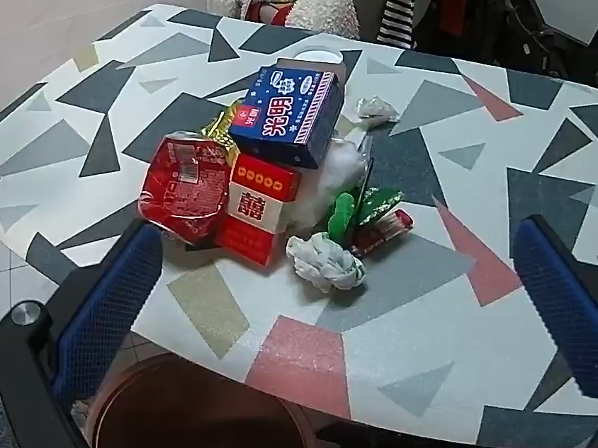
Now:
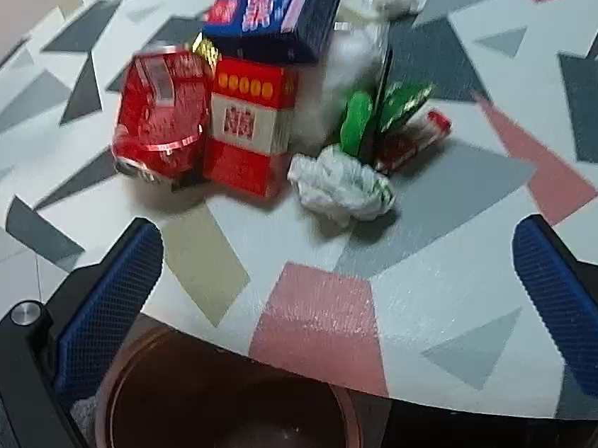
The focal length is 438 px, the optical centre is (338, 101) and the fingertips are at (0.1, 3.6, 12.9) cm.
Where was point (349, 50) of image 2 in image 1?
[341, 159]
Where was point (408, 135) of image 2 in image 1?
[379, 228]
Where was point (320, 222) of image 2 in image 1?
[306, 288]
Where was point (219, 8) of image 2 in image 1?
[243, 114]
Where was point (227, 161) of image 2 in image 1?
[237, 233]
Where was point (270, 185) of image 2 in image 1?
[270, 256]
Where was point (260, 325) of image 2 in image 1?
[256, 360]
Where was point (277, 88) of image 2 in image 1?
[285, 185]
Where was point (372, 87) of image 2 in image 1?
[355, 189]
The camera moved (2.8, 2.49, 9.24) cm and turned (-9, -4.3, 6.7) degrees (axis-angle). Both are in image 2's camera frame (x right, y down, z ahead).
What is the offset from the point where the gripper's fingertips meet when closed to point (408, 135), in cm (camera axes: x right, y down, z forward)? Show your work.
Match in image 1: (379, 228)
Lens distortion: too large to triangulate
Estimated depth: about 32.6 cm
Right of the camera = (x - centre x) * depth / focal length = (408 - 338) * 32.6 / 438 = 5.2 cm
Down from the camera = (y - centre y) * depth / focal length = (135 - 101) * 32.6 / 438 = 2.5 cm
From the fingertips = (right, down, depth) - fingertips = (5.2, 2.5, 32.6) - (0.1, 3.6, 12.9) = (5.1, -1.1, 19.7) cm
Between the fingers? no
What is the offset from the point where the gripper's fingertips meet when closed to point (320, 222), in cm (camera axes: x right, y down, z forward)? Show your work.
Match in image 1: (306, 288)
Lens distortion: large, but it has little effect on this depth
Corrected for the turn = (306, 288) rotated by (9, 4.3, -6.7) degrees = (357, 212)
Shift in x = 357 - 320 = 37 px
Pixels from centre = 357 - 338 = 19 px
Depth = (focal length * move right - pixels from centre * move ahead) / shift = (438 * 2.8 - 19 * 9.24) / 37 = (1226.4 - 175.56) / 37 = 1050.84 / 37 = 28.4 cm
Right of the camera: about -1.2 cm
Down from the camera: about 8.1 cm
From the fingertips = (right, down, depth) - fingertips = (-1.2, 8.1, 28.4) - (0.1, 3.6, 12.9) = (-1.3, 4.5, 15.5) cm
Between the fingers? no
